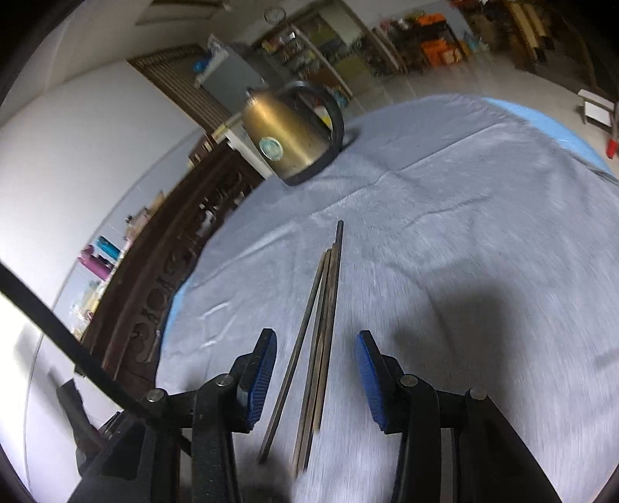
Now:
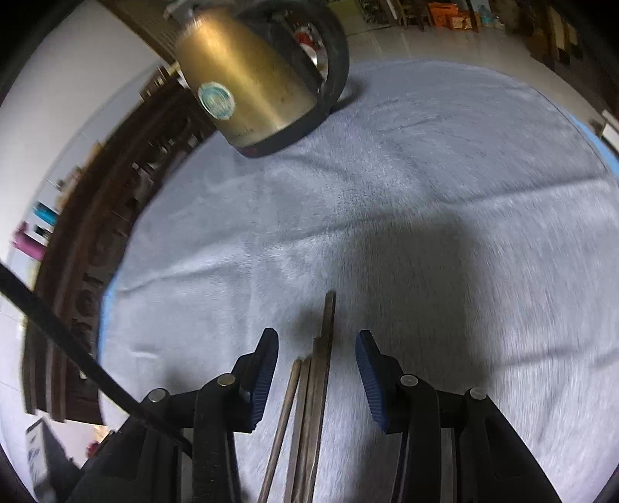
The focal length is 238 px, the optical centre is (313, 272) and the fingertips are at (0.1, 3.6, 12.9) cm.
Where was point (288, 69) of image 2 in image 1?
[309, 126]
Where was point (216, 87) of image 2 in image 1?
[270, 140]
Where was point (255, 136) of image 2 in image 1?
[296, 169]
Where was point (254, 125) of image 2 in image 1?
[294, 162]
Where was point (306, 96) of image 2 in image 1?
[322, 142]
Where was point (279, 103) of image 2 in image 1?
[307, 147]
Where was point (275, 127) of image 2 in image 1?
[306, 163]
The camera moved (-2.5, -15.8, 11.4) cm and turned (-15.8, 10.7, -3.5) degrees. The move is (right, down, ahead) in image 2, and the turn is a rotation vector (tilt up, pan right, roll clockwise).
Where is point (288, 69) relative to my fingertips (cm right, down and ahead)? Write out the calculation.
Same point in image 1: (309, 126)
Lens distortion: too large to triangulate
Depth ~ 18.4 cm
Right of the camera ~ -2.8 cm
Down from the camera ~ -21.7 cm
Offset = (right, down, depth) - fingertips = (-2.8, -21.7, 18.4) - (0.1, 3.6, 12.9) = (-2.9, -25.3, 5.5) cm
Would the fingertips close on that exact spot? no
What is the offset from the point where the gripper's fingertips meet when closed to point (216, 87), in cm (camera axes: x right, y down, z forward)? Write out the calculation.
Same point in image 1: (270, 140)
Lens distortion: too large to triangulate
Depth ~ 18.2 cm
Right of the camera ~ -10.6 cm
Down from the camera ~ -20.0 cm
Offset = (right, down, depth) - fingertips = (-10.6, -20.0, 18.2) - (0.1, 3.6, 12.9) = (-10.7, -23.6, 5.3) cm
Would the fingertips close on that exact spot? no
